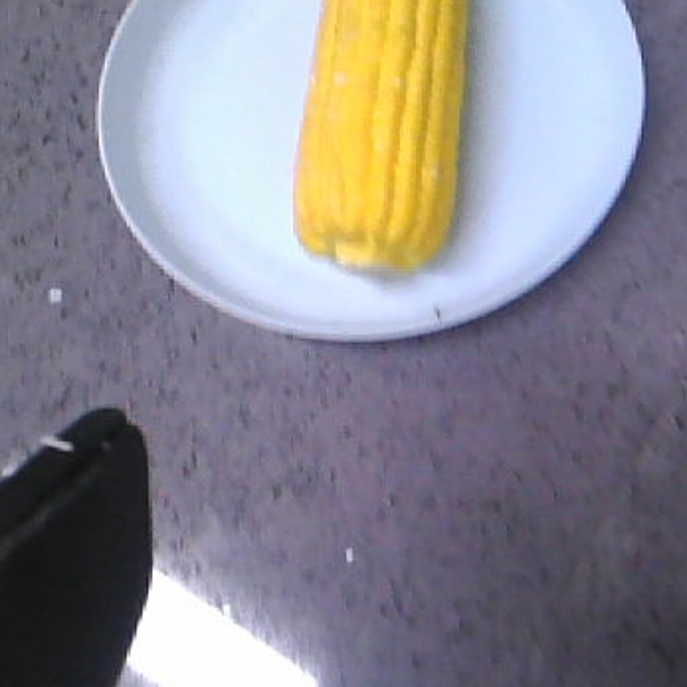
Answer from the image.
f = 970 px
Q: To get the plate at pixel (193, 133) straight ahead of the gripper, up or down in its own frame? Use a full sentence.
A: To aim directly at the plate at pixel (193, 133), the end effector must shift, in its own frame, down.
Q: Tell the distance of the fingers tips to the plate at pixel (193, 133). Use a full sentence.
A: The separation between the fingertips and the plate measures 251 mm.
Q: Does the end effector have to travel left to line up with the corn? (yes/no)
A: Yes
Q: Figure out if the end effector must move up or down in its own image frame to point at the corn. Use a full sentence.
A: In the camera picture, the vertical way to aim at the corn is up.
